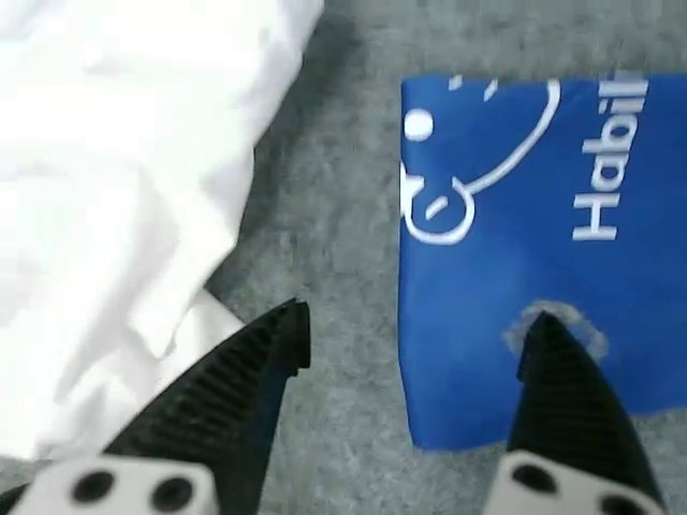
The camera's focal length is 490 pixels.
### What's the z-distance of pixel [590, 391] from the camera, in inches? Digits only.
3.9

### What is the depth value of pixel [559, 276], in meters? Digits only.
0.205

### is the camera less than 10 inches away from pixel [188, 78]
yes

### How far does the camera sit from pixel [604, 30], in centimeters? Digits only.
20.4

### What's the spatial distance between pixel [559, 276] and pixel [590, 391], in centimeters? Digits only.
11.6

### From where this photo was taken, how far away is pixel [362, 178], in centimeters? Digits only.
21.5

